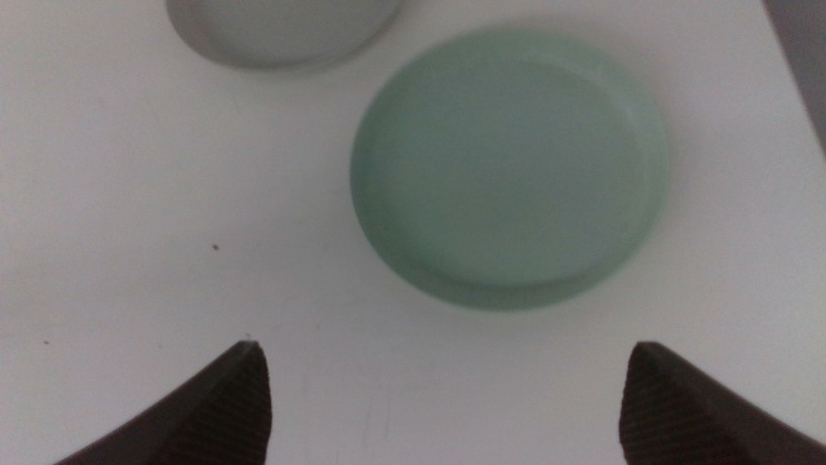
Q1. Planning a pinch grasp on the mint green bowl @ [509, 168]: how wide is it?
A1. 18.5 cm

Q2. i need the depth for the mint green bowl @ [509, 168]
A2. 35.7 cm

